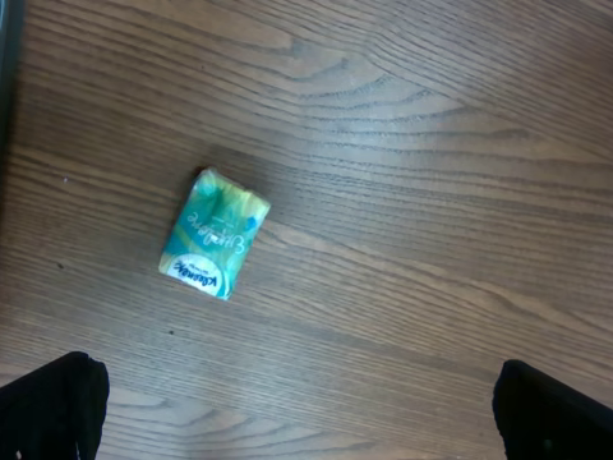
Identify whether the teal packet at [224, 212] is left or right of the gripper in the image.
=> Left
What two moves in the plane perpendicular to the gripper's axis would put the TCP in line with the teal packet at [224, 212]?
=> Left: 4.5 centimetres and down: 3.3 centimetres
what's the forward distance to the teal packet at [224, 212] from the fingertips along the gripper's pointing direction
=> 17.1 centimetres
